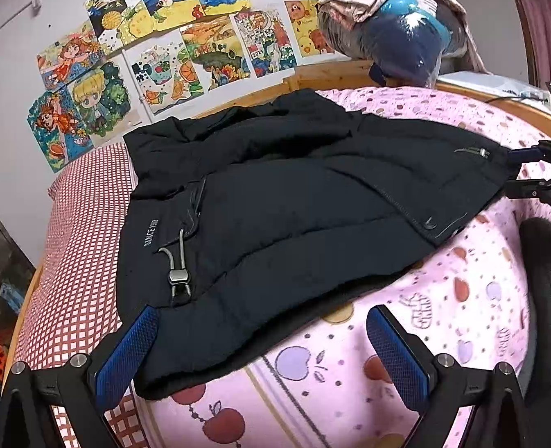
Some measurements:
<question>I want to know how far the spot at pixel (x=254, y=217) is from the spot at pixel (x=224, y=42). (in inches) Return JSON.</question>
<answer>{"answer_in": 47.6}</answer>
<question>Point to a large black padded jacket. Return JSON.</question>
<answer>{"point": [287, 203]}</answer>
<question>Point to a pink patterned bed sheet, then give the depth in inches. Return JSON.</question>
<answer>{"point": [450, 310], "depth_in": 5.1}</answer>
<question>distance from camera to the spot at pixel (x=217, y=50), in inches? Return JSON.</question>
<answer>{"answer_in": 38.3}</answer>
